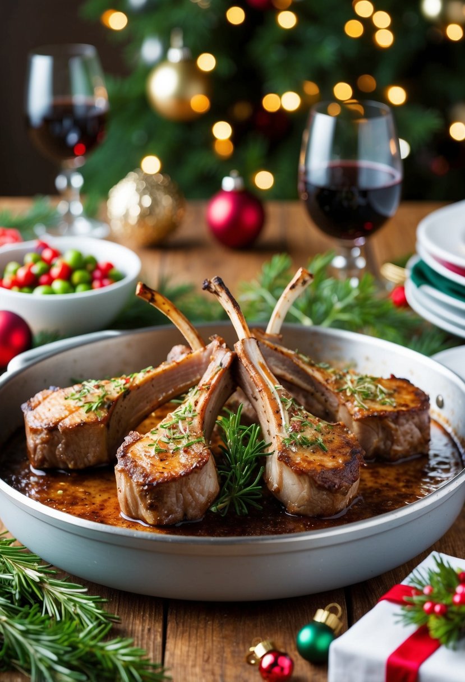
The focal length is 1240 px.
Checking: how far is the small gold bauble located at (178, 84) from my camera right now? I need it in m.
=> 1.35 meters.
Does the gold ornament ball located at (144, 208) lie beyond 0.59 meters of the camera? True or false?
=> True.
What's the range from the camera to the wine glass located at (67, 123)? I need it in m.
=> 1.23 meters.
Is pixel (217, 512) nearer to the camera than the small red bauble located at (235, 214), or the other way round?
=> Pixel (217, 512).
